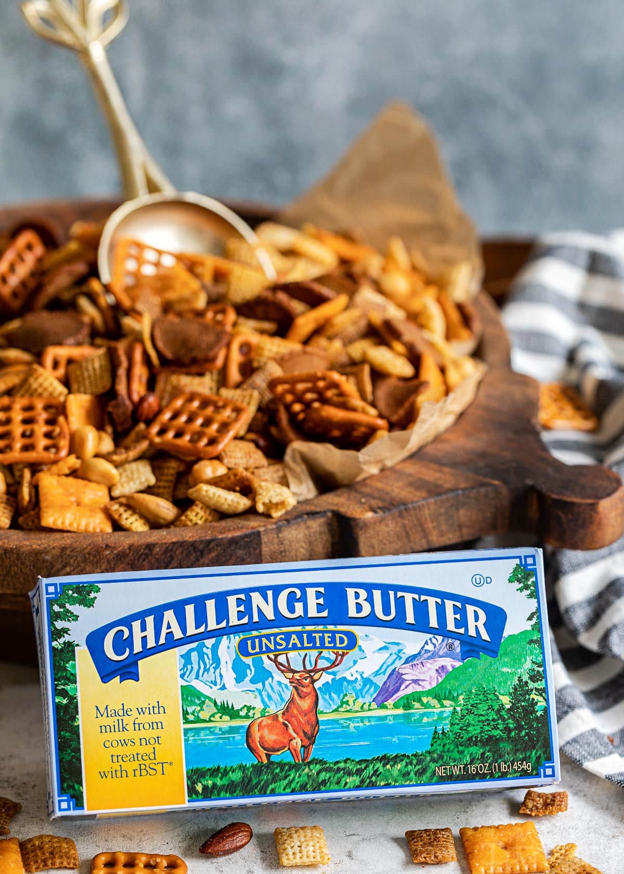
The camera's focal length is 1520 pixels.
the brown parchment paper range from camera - 28 inches.
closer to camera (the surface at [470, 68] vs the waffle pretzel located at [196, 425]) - The waffle pretzel located at [196, 425].
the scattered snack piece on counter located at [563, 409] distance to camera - 26 inches.
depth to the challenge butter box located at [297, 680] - 19 inches.
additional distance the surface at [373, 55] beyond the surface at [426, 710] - 17 inches.
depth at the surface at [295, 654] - 19 inches.
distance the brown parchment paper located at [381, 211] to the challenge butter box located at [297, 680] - 12 inches.
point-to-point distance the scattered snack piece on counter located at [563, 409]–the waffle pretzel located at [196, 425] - 8 inches.
